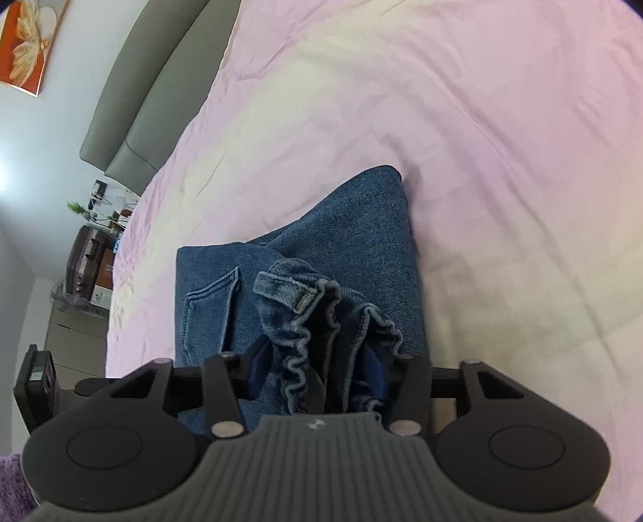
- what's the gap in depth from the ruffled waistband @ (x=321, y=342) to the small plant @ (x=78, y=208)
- 176.5 centimeters
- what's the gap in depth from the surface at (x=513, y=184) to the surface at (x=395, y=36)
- 12.5 centimeters
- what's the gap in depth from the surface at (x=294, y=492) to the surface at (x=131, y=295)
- 87.3 centimeters
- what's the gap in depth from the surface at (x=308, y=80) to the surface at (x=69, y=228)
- 169.8 centimeters
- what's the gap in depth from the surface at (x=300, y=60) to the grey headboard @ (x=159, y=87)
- 59.7 centimeters
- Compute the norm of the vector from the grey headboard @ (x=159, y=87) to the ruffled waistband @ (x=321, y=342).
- 140.2 centimeters
